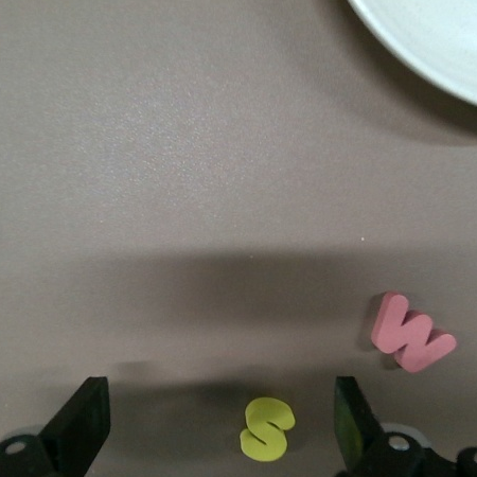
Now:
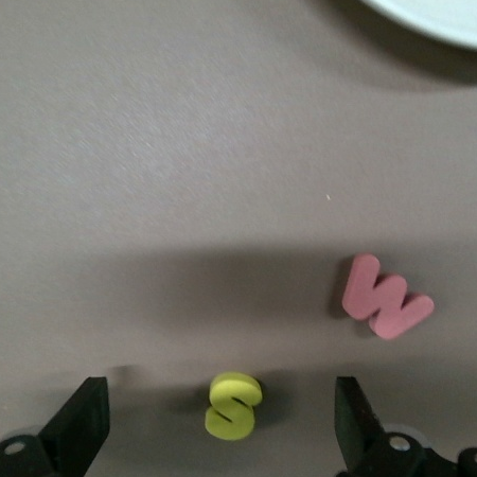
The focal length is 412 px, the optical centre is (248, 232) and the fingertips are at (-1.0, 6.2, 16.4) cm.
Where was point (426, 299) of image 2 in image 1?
[449, 337]
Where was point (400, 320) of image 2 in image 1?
[424, 355]
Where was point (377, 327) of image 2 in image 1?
[403, 360]
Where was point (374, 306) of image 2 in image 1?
[402, 342]
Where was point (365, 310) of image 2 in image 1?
[393, 344]
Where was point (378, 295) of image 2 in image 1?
[406, 331]
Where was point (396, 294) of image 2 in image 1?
[422, 331]
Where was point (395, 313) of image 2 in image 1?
[421, 348]
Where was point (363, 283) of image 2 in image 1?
[392, 320]
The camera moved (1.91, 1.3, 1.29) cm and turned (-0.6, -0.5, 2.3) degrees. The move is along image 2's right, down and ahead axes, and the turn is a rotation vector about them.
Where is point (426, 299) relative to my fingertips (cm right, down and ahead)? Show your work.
Same point in image 1: (449, 337)
Lens distortion: small
Without the rotation = (449, 337) rotated by (0.6, 0.5, -2.3) degrees = (457, 325)
Disparity in x = 457 - 426 = 31 px
Pixels from centre = 457 - 248 = 209 px
Depth = (focal length * move right - pixels from centre * move ahead) / disparity = (412 * 1.91 - 209 * 1.29) / 31 = (786.92 - 269.61) / 31 = 517.31 / 31 = 16.7 cm
Right of the camera = (x - centre x) * depth / focal length = (426 - 248) * 16.7 / 412 = 7.2 cm
Down from the camera = (y - centre y) * depth / focal length = (299 - 232) * 16.7 / 412 = 2.7 cm
From the fingertips = (right, down, depth) - fingertips = (7.2, 2.7, 16.7) - (-1.0, 6.2, 16.4) = (8.2, -3.5, 0.3) cm
Would the fingertips close on that exact spot? no
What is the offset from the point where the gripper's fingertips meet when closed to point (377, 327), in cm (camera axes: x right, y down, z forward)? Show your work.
Same point in image 1: (403, 360)
Lens distortion: small
Without the rotation = (403, 360) rotated by (0.6, 0.5, -2.3) degrees = (412, 349)
Disparity in x = 412 - 377 = 35 px
Pixels from centre = 412 - 248 = 164 px
Depth = (focal length * move right - pixels from centre * move ahead) / disparity = (412 * 1.91 - 164 * 1.29) / 35 = (786.92 - 211.56) / 35 = 575.36 / 35 = 16.4 cm
Right of the camera = (x - centre x) * depth / focal length = (377 - 248) * 16.4 / 412 = 5.1 cm
Down from the camera = (y - centre y) * depth / focal length = (327 - 232) * 16.4 / 412 = 3.8 cm
From the fingertips = (right, down, depth) - fingertips = (5.1, 3.8, 16.4) - (-1.0, 6.2, 16.4) = (6.1, -2.4, 0.0) cm
Would the fingertips close on that exact spot? no
